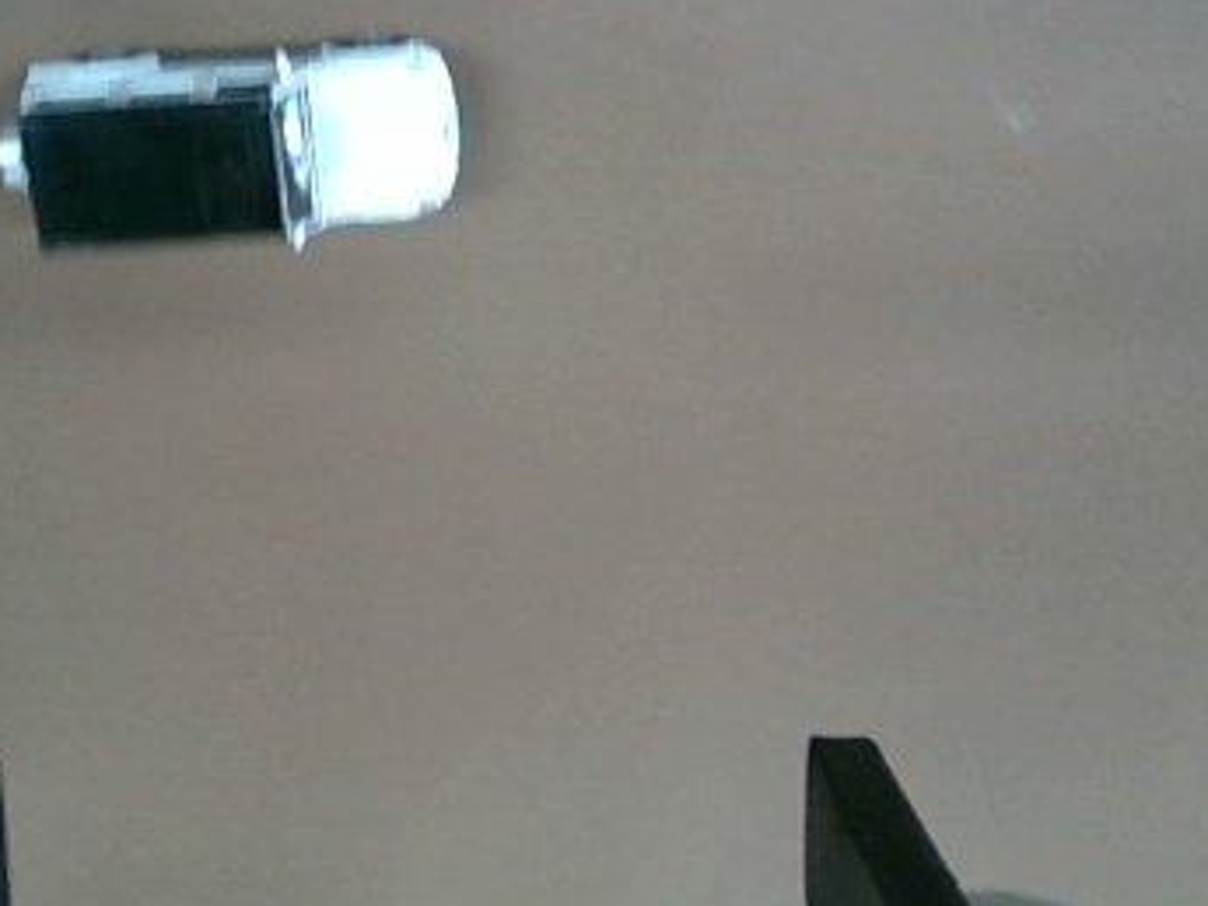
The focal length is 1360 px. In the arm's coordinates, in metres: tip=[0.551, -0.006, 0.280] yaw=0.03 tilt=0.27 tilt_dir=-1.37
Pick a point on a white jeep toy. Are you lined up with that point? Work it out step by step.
White jeep toy: at (232, 141)
Going straight down, the gripper lands at: (423, 166)
Gap right in the picture ≈ -0.053 m
Gap up in the picture ≈ 0.016 m
Picture right, in the arm's axes = (cos(yaw), sin(yaw)) = (cos(0.03), sin(0.03)) = (1.000, 0.030)
Picture up, in the arm's axes = (-sin(yaw), cos(yaw)) = (-0.030, 1.000)
Move = gap right * picture right + gap up * picture up = -0.053 * (1.000, 0.030) + 0.016 * (-0.030, 1.000) = (-0.053, 0.014) m
Goal = tip + move = (0.551, -0.006) + (-0.053, 0.014) = (0.498, 0.008) m
Distance to move = sqrt((-0.053)^2 + 0.014^2) = 0.055 m
Lined up (within 0.02 m)? 0.055 >= 0.02, so no
